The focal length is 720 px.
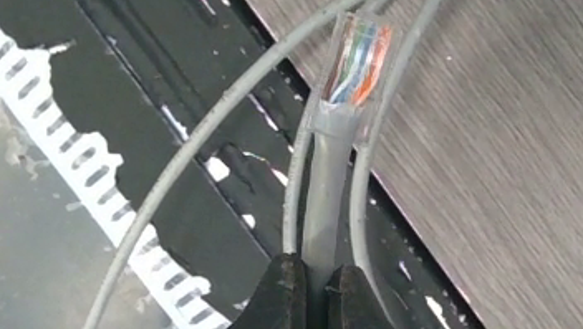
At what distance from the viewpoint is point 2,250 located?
39.1 centimetres

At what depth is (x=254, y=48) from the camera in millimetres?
329

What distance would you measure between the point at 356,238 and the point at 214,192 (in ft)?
0.239

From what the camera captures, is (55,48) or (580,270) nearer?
(580,270)

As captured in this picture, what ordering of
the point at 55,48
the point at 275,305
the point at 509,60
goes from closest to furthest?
the point at 275,305, the point at 509,60, the point at 55,48

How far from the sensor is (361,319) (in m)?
0.104

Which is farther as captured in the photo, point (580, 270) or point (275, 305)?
point (580, 270)

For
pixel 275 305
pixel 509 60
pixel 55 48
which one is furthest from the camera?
pixel 55 48

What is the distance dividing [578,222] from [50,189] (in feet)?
0.847

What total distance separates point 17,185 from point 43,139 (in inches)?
1.22

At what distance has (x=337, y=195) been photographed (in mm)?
130

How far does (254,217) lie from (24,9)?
15.0cm

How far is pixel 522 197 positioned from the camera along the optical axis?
1.014 ft

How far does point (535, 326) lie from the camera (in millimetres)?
320

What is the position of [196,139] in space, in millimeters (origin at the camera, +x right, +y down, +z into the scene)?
(-45, -11, 345)

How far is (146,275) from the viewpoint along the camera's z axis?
37.0 centimetres

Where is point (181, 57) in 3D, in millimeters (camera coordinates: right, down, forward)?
(-51, -50, 340)

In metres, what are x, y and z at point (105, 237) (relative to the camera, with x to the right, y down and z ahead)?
(-0.095, 0.038, 0.372)

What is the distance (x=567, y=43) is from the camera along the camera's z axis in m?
0.290

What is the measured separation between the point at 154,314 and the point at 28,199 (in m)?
0.089

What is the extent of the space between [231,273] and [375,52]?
0.812ft

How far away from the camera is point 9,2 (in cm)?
35.7
